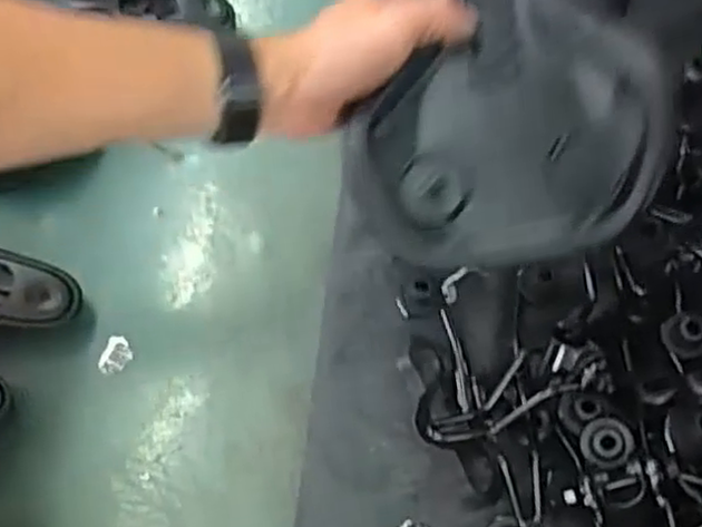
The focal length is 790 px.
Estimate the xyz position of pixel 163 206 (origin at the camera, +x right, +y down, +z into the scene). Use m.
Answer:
(-0.154, -0.044, 0.658)

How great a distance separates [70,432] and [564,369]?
1.204 feet

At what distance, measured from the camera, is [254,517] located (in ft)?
1.82

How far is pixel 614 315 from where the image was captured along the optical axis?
1.910ft

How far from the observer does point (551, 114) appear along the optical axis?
1.526ft

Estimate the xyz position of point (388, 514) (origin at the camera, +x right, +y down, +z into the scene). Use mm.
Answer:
(27, 180, 546)

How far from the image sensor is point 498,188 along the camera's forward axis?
18.72 inches

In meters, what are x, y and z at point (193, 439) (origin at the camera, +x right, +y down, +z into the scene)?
(-0.116, 0.131, 0.572)

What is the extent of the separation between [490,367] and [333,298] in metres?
0.13

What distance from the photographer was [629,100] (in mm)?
446

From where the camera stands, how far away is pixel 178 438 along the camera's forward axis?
1.875ft

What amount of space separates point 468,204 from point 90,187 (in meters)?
0.33

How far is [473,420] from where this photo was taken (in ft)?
1.76

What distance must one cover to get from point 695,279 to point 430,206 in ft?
0.86

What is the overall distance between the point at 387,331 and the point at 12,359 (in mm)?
285

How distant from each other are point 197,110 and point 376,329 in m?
0.24

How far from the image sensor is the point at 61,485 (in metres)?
0.58

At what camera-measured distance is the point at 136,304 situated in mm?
657
